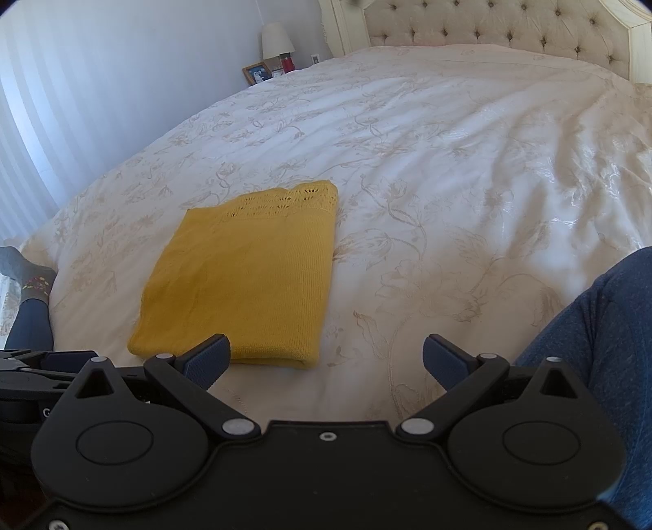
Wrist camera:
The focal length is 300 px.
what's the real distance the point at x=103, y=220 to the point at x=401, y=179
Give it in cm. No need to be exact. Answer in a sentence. I get 61 centimetres.
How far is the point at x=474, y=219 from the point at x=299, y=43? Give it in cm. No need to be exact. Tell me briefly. About 191 centimetres, straight-line.
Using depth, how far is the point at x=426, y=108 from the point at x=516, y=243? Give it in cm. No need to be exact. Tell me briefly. Straight line: 43 centimetres.
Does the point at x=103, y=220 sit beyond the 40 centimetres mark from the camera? Yep.
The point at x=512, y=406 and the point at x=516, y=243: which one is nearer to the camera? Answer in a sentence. It's the point at x=512, y=406.
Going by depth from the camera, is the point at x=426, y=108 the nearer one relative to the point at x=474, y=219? Nope.
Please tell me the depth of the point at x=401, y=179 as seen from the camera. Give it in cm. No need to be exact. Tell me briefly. Approximately 36 centimetres.
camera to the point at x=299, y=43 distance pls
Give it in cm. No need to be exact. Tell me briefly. Close to 155 centimetres.
